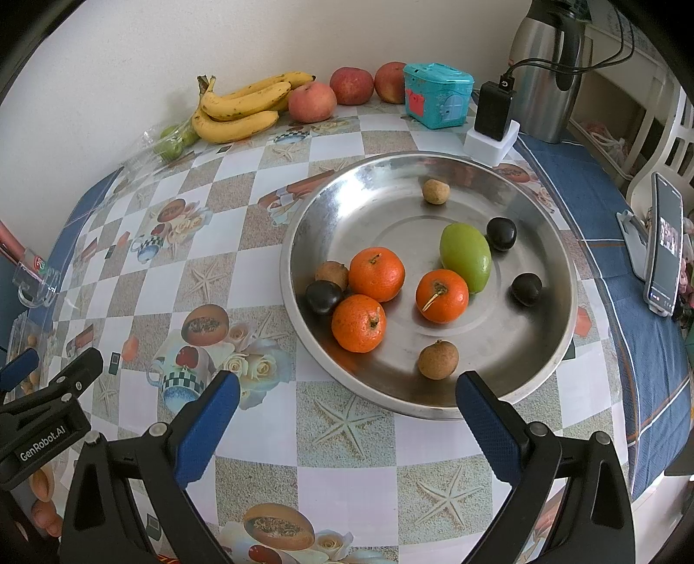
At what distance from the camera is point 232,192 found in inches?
11.03

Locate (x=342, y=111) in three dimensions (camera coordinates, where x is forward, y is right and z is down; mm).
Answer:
(347, -5, -296)

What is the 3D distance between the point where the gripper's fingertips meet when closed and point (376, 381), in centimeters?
3.2

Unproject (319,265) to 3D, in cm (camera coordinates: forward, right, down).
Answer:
(21.0, -2.1, -2.6)

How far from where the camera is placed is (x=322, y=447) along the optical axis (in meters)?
0.16

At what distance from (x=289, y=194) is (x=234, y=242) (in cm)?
7.7

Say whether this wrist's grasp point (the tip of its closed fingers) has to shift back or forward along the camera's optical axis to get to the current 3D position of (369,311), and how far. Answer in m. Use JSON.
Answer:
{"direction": "forward", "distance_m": 0.035}

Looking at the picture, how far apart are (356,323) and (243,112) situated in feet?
1.22

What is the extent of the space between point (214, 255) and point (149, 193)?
0.803ft

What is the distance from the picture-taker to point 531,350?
15.3 centimetres

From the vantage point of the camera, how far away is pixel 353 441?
0.16m

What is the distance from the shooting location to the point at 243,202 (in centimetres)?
26.9

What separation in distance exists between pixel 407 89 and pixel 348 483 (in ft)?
1.45

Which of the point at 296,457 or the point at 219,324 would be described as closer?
the point at 296,457

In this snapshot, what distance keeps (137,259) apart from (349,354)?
30.0 cm

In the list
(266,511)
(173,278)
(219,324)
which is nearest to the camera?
(266,511)

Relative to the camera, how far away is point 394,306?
0.640 feet

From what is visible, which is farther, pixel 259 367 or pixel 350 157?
pixel 350 157

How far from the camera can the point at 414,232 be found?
0.22m

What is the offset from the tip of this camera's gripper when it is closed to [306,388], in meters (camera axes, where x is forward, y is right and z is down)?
(0.047, -0.028, 0.026)

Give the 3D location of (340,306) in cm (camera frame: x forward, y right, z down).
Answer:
(16.8, -0.4, 0.5)

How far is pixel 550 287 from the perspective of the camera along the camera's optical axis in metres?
0.17

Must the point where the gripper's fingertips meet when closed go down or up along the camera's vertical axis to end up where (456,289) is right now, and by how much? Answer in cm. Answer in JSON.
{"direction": "up", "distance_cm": 4.2}

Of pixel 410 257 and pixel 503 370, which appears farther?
pixel 410 257

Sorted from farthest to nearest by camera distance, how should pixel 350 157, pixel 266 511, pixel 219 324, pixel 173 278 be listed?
1. pixel 350 157
2. pixel 173 278
3. pixel 219 324
4. pixel 266 511

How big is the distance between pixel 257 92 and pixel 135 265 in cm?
30.7

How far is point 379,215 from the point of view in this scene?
23.4cm
